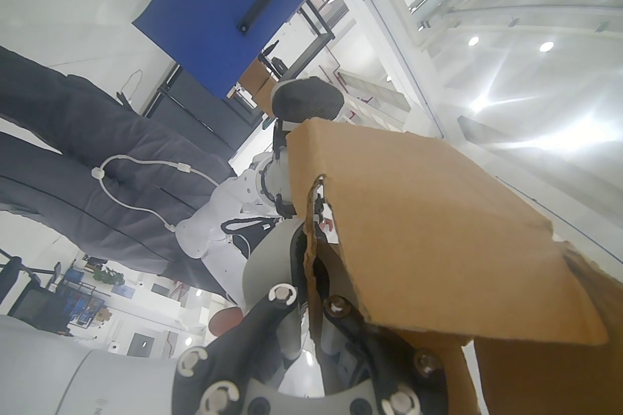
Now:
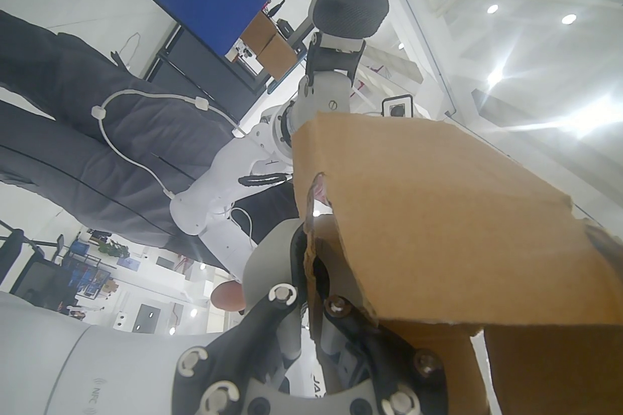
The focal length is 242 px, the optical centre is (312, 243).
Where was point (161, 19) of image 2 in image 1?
[162, 58]
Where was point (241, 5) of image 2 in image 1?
[237, 56]
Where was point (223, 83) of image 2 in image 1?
[221, 116]
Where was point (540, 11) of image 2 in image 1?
[518, 41]
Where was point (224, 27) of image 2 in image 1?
[222, 74]
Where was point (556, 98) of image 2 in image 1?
[538, 121]
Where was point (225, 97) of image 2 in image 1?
[223, 129]
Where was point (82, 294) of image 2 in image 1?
[74, 322]
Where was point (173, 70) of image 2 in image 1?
[173, 103]
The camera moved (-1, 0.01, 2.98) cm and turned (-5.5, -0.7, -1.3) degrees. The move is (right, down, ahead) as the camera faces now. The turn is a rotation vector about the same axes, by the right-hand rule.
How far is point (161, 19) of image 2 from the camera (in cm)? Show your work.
Same point in image 1: (162, 58)
Lens distortion: too large to triangulate
Depth ≈ 260.2 cm
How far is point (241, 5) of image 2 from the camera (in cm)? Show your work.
Same point in image 1: (237, 56)
Lens distortion: too large to triangulate
Depth ≈ 41.8 cm
